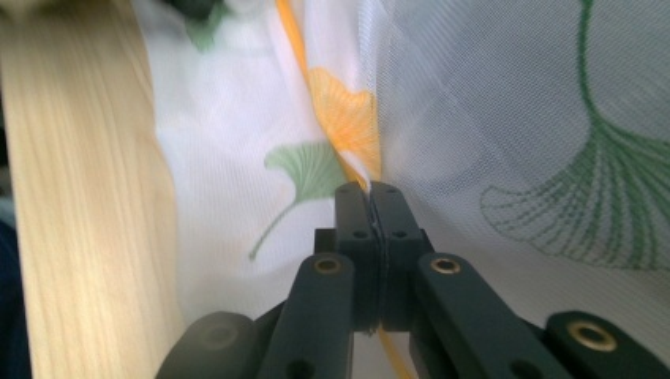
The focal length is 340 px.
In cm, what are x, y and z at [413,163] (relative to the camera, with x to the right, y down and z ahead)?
(3.4, -1.1, 14.6)

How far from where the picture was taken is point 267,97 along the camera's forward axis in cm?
18.0

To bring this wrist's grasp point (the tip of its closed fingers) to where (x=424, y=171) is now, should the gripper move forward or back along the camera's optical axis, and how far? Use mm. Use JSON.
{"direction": "forward", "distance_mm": 31}

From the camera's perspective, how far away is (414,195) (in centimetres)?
14.4

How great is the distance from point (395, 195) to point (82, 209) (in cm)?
15.8

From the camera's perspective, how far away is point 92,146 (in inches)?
7.18

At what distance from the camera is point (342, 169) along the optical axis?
0.532 feet

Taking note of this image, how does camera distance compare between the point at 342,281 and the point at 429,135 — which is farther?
the point at 429,135

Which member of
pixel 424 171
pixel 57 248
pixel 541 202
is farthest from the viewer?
pixel 57 248

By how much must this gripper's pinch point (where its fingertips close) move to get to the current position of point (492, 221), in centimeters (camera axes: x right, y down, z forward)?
(4.7, 0.5, 1.0)

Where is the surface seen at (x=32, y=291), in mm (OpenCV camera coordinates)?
(-143, 48, 161)

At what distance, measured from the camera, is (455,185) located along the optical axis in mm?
133

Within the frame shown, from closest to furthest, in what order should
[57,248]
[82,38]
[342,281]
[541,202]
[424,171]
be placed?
[342,281] → [541,202] → [424,171] → [57,248] → [82,38]

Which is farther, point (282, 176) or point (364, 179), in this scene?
point (282, 176)

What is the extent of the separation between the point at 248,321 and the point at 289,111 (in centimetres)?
13.4

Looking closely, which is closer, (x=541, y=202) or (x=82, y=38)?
(x=541, y=202)

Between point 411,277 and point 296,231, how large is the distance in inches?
3.44

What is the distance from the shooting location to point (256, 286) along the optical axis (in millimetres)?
146

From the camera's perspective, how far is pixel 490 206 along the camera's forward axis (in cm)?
12.3

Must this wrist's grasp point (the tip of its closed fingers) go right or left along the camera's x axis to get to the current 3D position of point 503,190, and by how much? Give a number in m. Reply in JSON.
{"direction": "right", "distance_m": 0.051}

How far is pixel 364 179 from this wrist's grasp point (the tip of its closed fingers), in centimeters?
3.5

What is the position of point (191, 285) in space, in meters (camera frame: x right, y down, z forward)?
(-0.061, 0.041, 0.146)

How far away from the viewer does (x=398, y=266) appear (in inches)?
3.12

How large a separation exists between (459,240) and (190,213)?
0.398 ft

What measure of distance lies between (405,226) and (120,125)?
172 mm

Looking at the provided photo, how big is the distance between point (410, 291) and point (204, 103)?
149 mm

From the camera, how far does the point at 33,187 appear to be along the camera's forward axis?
0.585 feet
